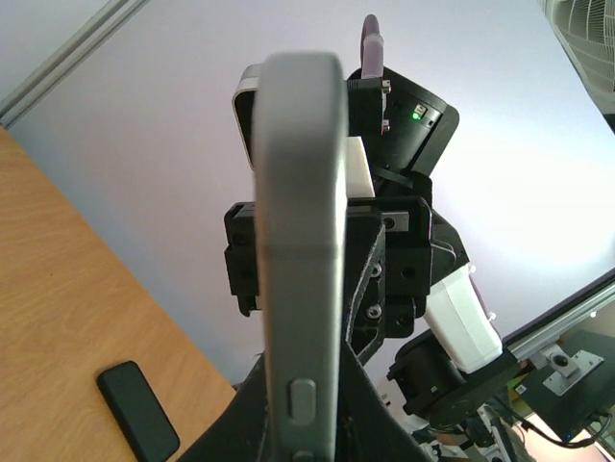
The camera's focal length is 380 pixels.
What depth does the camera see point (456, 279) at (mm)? about 323 mm
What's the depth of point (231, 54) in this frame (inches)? about 27 in
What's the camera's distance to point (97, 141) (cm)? about 73 cm
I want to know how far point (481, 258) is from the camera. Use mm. about 778 mm
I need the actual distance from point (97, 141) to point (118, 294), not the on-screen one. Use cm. about 30 cm
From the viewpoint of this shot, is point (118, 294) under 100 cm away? yes
